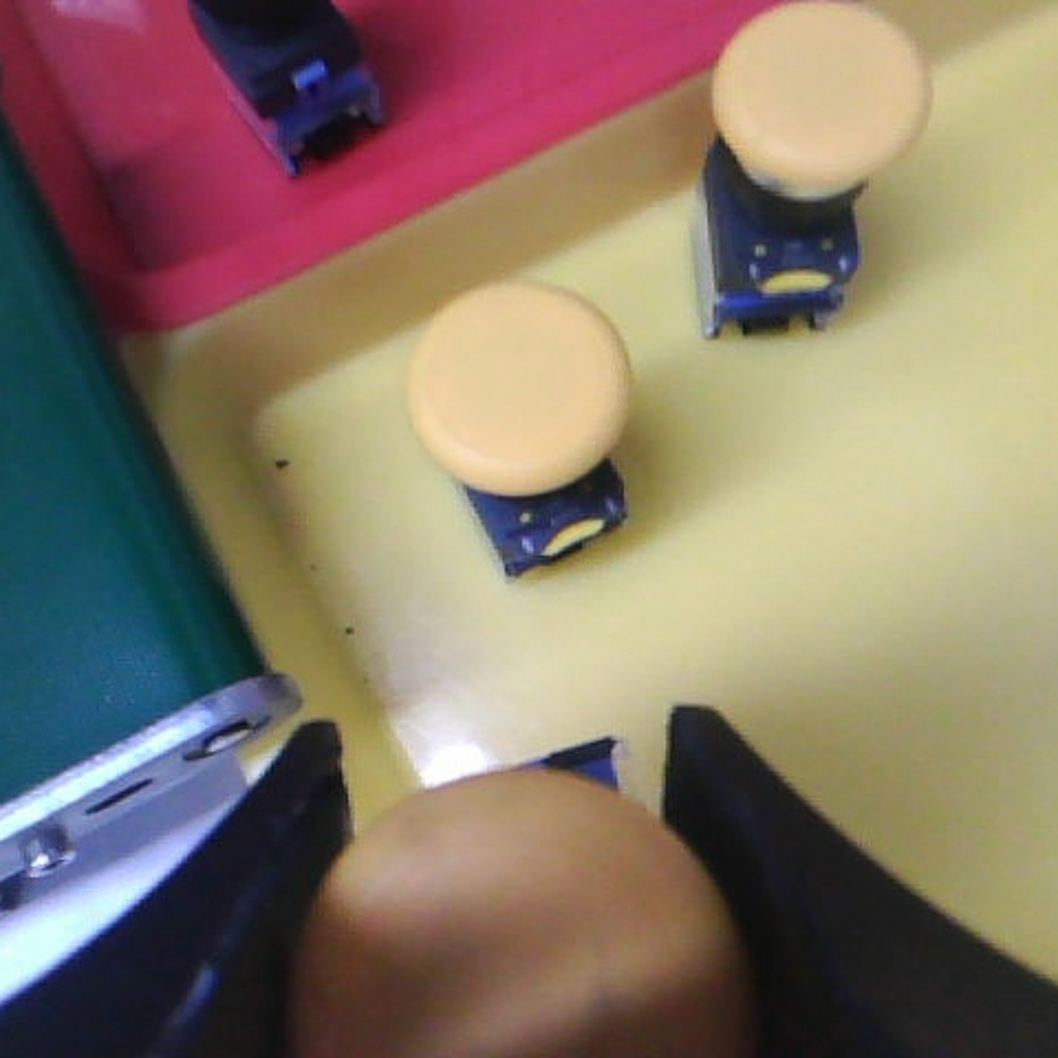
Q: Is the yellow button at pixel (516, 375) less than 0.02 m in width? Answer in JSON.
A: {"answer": false}
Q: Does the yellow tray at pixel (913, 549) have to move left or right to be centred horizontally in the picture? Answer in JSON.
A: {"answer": "left"}
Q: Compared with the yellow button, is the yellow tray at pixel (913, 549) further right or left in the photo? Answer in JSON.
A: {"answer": "right"}
